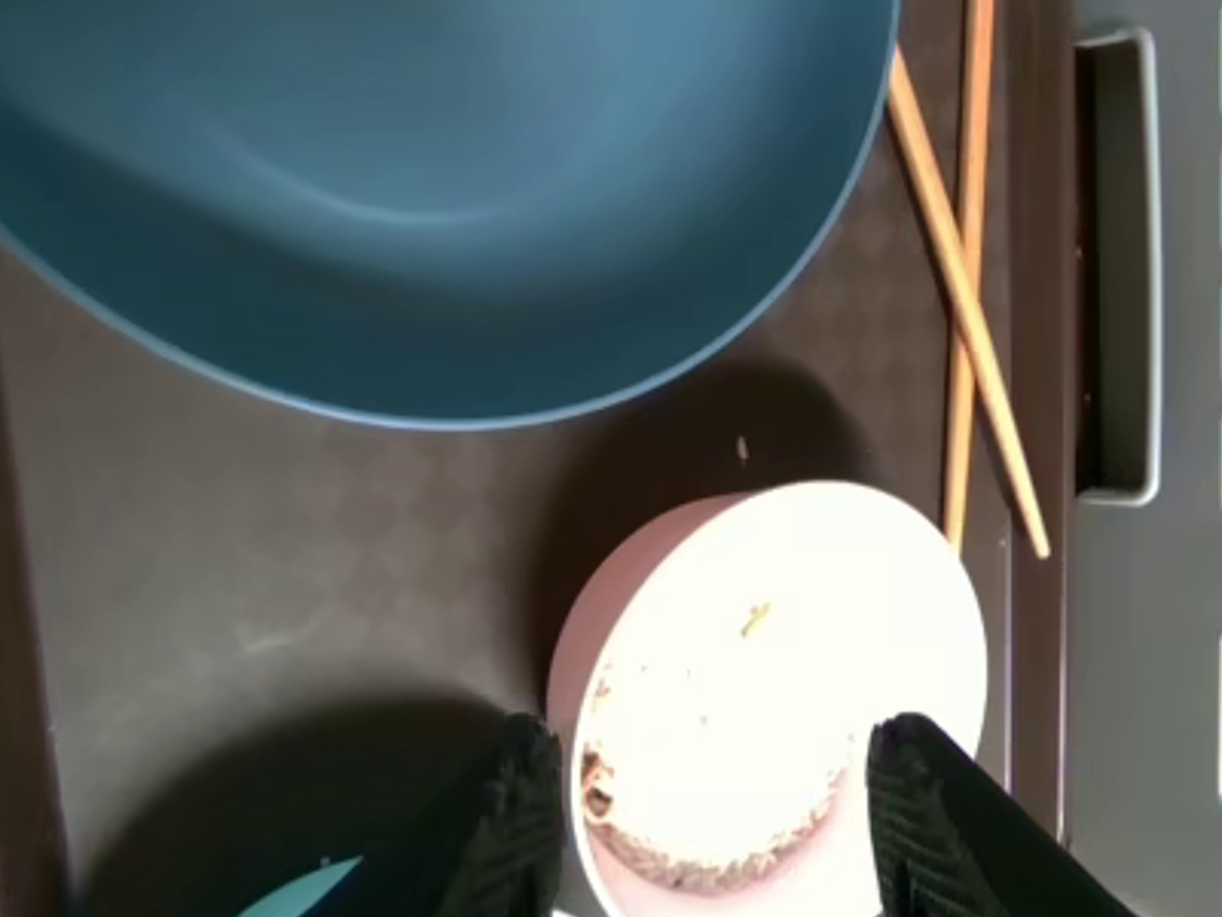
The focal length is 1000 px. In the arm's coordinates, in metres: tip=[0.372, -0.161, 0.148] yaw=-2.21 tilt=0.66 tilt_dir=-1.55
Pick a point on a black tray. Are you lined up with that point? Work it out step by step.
Black tray: at (248, 585)
Where the gripper would land if lowered vertically: (352, 519)
Error right in the picture ≈ -0.022 m
Error up in the picture ≈ -0.013 m
Picture right, in the arm's axes = (cos(yaw), sin(yaw)) = (cos(-2.21), sin(-2.21)) = (-0.597, -0.803)
Picture up, in the arm's axes = (-sin(yaw), cos(yaw)) = (0.803, -0.597)
Move = error right · picture right + error up · picture up = -0.022 · (-0.597, -0.803) + (-0.013) · (0.803, -0.597) = (0.003, 0.025) m
Goal = tip + move = (0.372, -0.161) + (0.003, 0.025) = (0.375, -0.136) m
Length of the move = √(0.003² + 0.025²) = 0.025 m
Lined up (within 0.02 m)? 0.025 ≥ 0.02, so no
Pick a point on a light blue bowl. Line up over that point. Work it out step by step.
Light blue bowl: at (410, 123)
Where the gripper would land if lowered vertically: (352, 519)
Error right in the picture ≈ 0.013 m
Error up in the picture ≈ 0.090 m
Picture right, in the arm's axes = (cos(yaw), sin(yaw)) = (cos(-2.21), sin(-2.21)) = (-0.597, -0.803)
Picture up, in the arm's axes = (-sin(yaw), cos(yaw)) = (0.803, -0.597)
Move = error right · picture right + error up · picture up = 0.013 · (-0.597, -0.803) + 0.090 · (0.803, -0.597) = (0.065, -0.064) m
Goal = tip + move = (0.372, -0.161) + (0.065, -0.064) = (0.437, -0.225) m
Length of the move = √(0.065² + (-0.064)²) = 0.091 m
Lined up before moving (within 0.02 m)? 0.091 ≥ 0.02, so no
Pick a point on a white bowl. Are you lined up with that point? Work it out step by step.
White bowl: at (817, 548)
Where the gripper would land if lowered vertically: (352, 519)
Error right in the picture ≈ 0.115 m
Error up in the picture ≈ -0.013 m
Picture right, in the arm's axes = (cos(yaw), sin(yaw)) = (cos(-2.21), sin(-2.21)) = (-0.597, -0.803)
Picture up, in the arm's axes = (-sin(yaw), cos(yaw)) = (0.803, -0.597)
Move = error right · picture right + error up · picture up = 0.115 · (-0.597, -0.803) + (-0.013) · (0.803, -0.597) = (-0.079, -0.085) m
Goal = tip + move = (0.372, -0.161) + (-0.079, -0.085) = (0.293, -0.246) m
Length of the move = √((-0.079)² + (-0.085)²) = 0.116 m
Lined up (within 0.02 m)? 0.116 ≥ 0.02, so no
